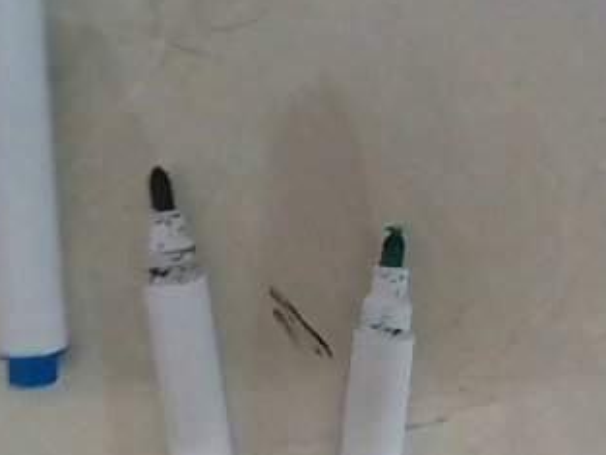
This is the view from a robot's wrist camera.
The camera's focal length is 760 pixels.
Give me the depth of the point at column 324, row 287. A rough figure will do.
12 cm.

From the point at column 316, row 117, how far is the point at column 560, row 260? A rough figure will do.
4 cm.

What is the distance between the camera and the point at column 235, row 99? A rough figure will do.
11 cm.

